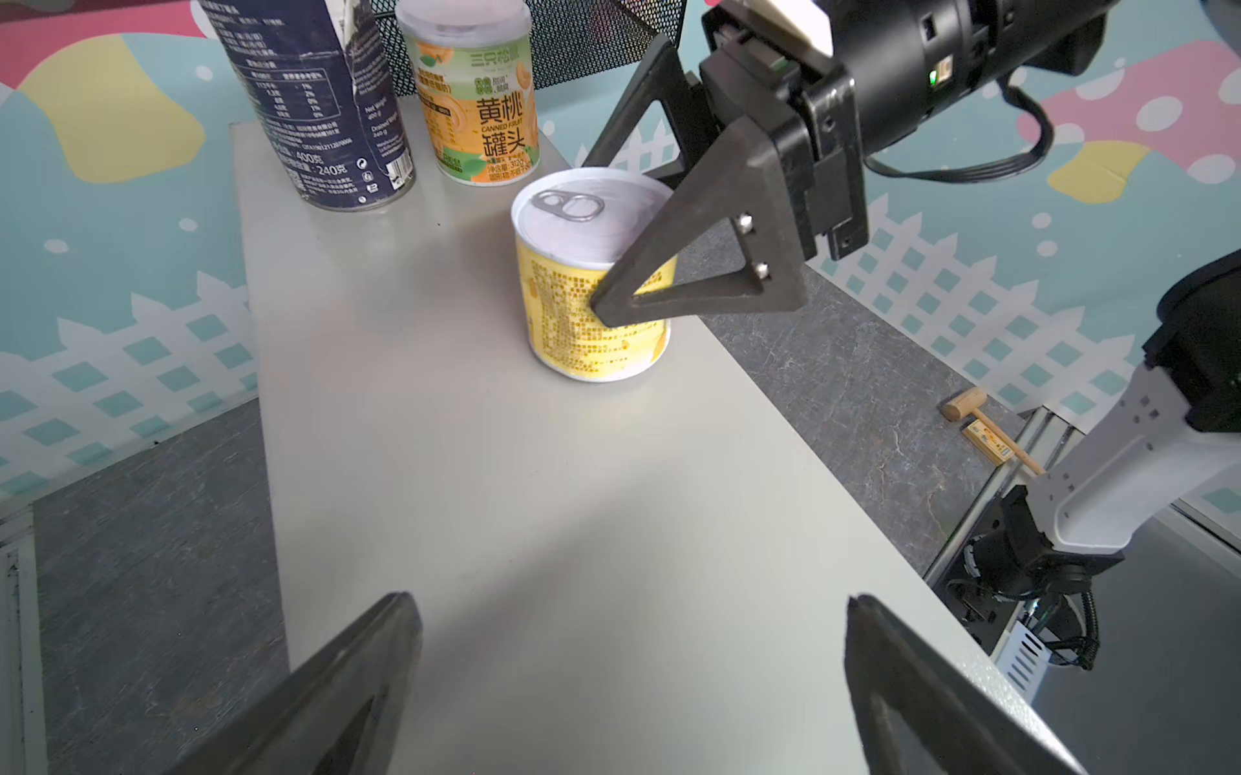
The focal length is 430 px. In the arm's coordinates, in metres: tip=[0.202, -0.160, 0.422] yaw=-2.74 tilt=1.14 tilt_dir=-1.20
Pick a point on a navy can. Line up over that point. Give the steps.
Navy can: at (307, 57)
Where the gripper would land: (611, 668)
Error right in the picture: about -0.157 m
Error up in the picture: about 0.231 m
Picture right, in the arm's axes = (cos(yaw), sin(yaw)) = (cos(-2.74), sin(-2.74)) = (-0.920, -0.391)
Picture up, in the arm's axes = (-sin(yaw), cos(yaw)) = (0.391, -0.920)
Move = error right * picture right + error up * picture up = -0.157 * (-0.920, -0.391) + 0.231 * (0.391, -0.920) = (0.235, -0.151) m
New position = tip + move = (0.202, -0.160) + (0.235, -0.151) = (0.437, -0.311) m
Distance to move = sqrt(0.235^2 + (-0.151)^2) = 0.279 m
Lined up already (within 0.02 m)? 0.279 >= 0.02, so no
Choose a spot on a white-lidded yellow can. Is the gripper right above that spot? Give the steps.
White-lidded yellow can: at (583, 211)
Where the gripper would land: (611, 668)
Error right in the picture: about -0.017 m
Error up in the picture: about 0.145 m
Picture right, in the arm's axes = (cos(yaw), sin(yaw)) = (cos(-2.74), sin(-2.74)) = (-0.920, -0.391)
Picture up, in the arm's axes = (-sin(yaw), cos(yaw)) = (0.391, -0.920)
Move = error right * picture right + error up * picture up = -0.017 * (-0.920, -0.391) + 0.145 * (0.391, -0.920) = (0.072, -0.127) m
New position = tip + move = (0.202, -0.160) + (0.072, -0.127) = (0.274, -0.287) m
Distance to move = sqrt(0.072^2 + (-0.127)^2) = 0.146 m
Lined up (within 0.02 m)? 0.146 >= 0.02, so no
